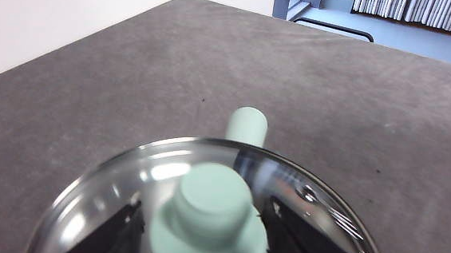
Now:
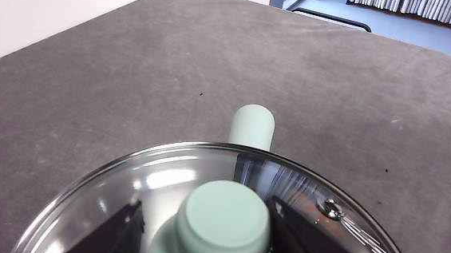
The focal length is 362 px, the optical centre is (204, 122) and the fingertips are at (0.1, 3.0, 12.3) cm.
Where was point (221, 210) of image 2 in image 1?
[208, 186]
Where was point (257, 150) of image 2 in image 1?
[246, 145]
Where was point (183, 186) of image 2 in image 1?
[182, 176]
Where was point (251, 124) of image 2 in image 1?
[245, 123]
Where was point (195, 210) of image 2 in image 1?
[189, 186]
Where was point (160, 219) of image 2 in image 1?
[161, 204]
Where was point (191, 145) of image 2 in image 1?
[190, 141]
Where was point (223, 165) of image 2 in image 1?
[216, 158]
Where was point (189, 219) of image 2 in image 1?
[184, 194]
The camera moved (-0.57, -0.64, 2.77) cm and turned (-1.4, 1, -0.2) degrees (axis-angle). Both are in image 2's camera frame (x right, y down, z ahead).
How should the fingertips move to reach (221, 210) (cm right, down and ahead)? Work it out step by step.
In image 1: (208, 186)
Lens distortion: small
Without the rotation = (208, 186) rotated by (1.4, -1, 0.2) degrees = (201, 177)
Shift in y = 177 - 210 = -33 px
Pixels from centre = 177 - 122 = 55 px
Depth = (focal length * move down - pixels from centre * move ahead) / shift = (362 * (-0.64) - 55 * 2.77) / (-33) = (-231.68 - 152.35) / (-33) = -384.03 / (-33) = 11.6 cm
Right of the camera = (x - centre x) * depth / focal length = (221 - 204) * 11.6 / 362 = 0.5 cm
Down from the camera = (y - centre y) * depth / focal length = (210 - 122) * 11.6 / 362 = 2.8 cm
Offset = (right, down, depth) - fingertips = (0.5, 2.8, 11.6) - (0.1, 3.0, 12.3) = (0.4, -0.2, -0.7) cm
Between the fingers? yes
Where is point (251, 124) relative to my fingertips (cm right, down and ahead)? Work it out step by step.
In image 1: (245, 123)
Lens distortion: small
Without the rotation = (245, 123) rotated by (1.4, -1, 0.2) degrees = (239, 114)
Shift in x = 239 - 251 = -12 px
Pixels from centre = 239 - 204 = 35 px
Depth = (focal length * move right - pixels from centre * move ahead) / shift = (362 * (-0.57) - 35 * 2.77) / (-12) = (-206.34 - 96.95) / (-12) = -303.29 / (-12) = 25.3 cm
Right of the camera = (x - centre x) * depth / focal length = (251 - 204) * 25.3 / 362 = 3.3 cm
Down from the camera = (y - centre y) * depth / focal length = (124 - 122) * 25.3 / 362 = 0.1 cm
Offset = (right, down, depth) - fingertips = (3.3, 0.1, 25.3) - (0.1, 3.0, 12.3) = (3.2, -2.9, 13.0) cm
Between the fingers? no
